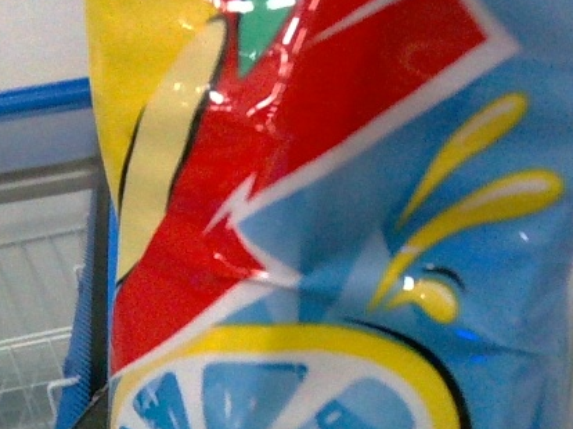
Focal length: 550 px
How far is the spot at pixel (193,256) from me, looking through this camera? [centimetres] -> 6.3
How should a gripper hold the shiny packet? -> Grip it gently but firmly, since the packaging looks flexible and slippery.
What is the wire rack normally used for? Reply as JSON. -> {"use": "holding or storing items"}
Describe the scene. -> A shiny, colorful packet fills most of the view, printed in red, blue and yellow with a citrus slice and yellow splashes. Behind it on the left are white wire racking and a blue edge against a pale background.
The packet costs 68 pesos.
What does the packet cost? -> The packet costs 68 pesos.
